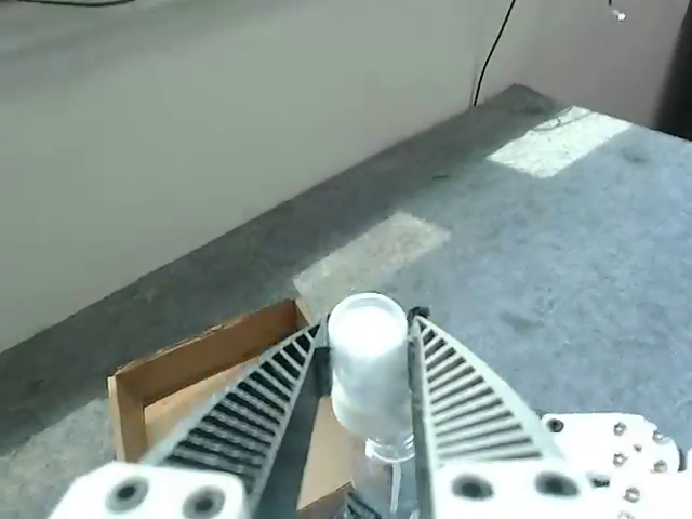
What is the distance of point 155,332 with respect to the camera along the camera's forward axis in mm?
437

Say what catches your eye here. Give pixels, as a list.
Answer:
- thin dark cable (490,55)

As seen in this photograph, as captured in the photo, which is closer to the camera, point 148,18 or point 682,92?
point 148,18

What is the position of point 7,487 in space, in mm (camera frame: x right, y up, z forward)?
(-241, -163, 346)

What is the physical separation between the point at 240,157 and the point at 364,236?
0.151m

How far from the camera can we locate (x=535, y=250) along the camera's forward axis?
1.507 feet

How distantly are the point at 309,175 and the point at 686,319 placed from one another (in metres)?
0.387

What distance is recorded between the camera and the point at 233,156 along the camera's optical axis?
19.47 inches

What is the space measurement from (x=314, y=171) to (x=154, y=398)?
0.303 metres

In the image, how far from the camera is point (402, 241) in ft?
1.606

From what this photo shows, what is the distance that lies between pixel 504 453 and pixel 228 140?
17.68 inches

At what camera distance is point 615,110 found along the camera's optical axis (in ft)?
3.149

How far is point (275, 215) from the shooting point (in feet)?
1.789

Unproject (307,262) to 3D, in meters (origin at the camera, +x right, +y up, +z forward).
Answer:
(-0.037, -0.004, 0.483)

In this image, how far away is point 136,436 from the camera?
1.109ft

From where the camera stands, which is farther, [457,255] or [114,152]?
[457,255]

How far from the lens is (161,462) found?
0.273 feet

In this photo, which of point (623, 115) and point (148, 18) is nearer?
point (148, 18)
